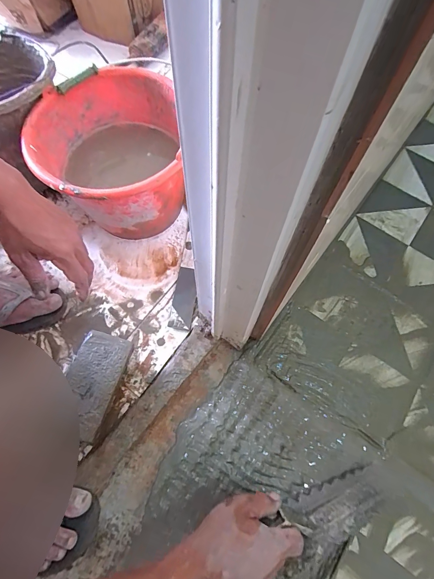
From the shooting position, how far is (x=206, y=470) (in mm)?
482

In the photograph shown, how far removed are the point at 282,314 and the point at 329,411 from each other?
177 mm

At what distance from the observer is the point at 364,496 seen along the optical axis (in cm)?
44.2

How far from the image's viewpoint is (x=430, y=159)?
0.740 m

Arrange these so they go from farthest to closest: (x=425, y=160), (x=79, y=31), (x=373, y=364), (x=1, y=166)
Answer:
(x=79, y=31) > (x=425, y=160) > (x=373, y=364) > (x=1, y=166)

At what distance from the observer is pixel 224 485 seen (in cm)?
47.6

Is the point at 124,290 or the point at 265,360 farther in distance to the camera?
the point at 124,290

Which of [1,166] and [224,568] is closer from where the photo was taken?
[224,568]

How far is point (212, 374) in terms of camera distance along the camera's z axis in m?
0.543

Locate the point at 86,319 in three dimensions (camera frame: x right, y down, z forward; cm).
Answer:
(-24.6, 5.7, 58.8)

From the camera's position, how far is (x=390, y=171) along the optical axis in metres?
0.709

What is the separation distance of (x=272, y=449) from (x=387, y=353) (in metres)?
0.263

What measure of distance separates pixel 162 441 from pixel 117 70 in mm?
655

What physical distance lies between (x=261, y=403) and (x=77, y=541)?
316mm

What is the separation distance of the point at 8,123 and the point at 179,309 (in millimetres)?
432

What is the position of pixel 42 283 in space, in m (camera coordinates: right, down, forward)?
(-0.232, -0.008, 0.413)

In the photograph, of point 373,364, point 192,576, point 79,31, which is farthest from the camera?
point 79,31

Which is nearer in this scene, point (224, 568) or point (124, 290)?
point (224, 568)

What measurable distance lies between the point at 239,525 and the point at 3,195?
0.460 meters

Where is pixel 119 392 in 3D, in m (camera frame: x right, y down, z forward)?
(-0.166, 0.175, 0.529)

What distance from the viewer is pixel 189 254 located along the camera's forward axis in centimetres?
62.1

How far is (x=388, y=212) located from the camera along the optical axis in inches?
26.41

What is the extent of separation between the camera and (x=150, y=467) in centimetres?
48.9
